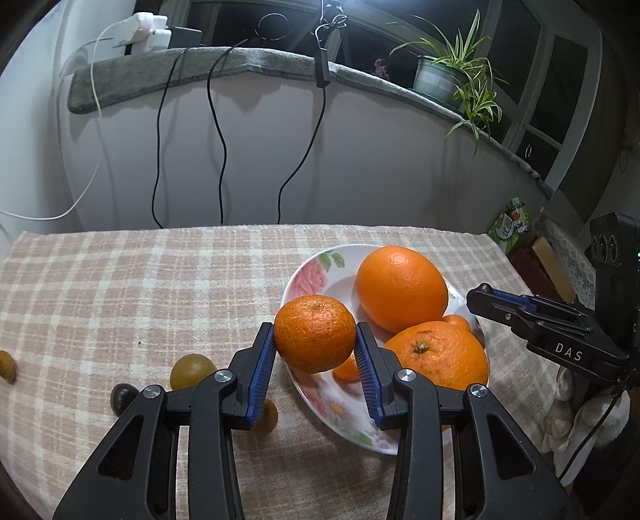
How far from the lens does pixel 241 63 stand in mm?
245

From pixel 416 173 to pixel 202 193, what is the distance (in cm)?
44.3

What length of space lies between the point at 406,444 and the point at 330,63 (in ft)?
1.41

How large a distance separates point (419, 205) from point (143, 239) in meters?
0.58

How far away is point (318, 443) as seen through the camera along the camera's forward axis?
127mm

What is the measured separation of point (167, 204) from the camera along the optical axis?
38.5 cm

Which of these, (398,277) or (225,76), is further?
(225,76)

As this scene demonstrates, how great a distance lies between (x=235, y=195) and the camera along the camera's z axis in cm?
42.1

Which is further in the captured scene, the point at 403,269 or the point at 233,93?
the point at 233,93

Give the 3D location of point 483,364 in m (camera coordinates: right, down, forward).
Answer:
(0.096, 0.056, 0.108)

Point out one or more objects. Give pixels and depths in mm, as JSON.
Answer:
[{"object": "mandarin", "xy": [314, 333], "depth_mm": 100}]

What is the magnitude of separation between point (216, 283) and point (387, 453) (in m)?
0.18

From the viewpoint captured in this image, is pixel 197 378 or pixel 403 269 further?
pixel 403 269

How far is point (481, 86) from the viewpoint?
289mm

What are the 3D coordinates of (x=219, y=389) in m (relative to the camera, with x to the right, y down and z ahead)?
(-0.031, 0.040, 0.068)

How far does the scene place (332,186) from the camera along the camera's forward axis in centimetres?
46.5

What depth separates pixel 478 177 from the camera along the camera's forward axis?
541 millimetres

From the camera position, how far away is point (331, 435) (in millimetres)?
132
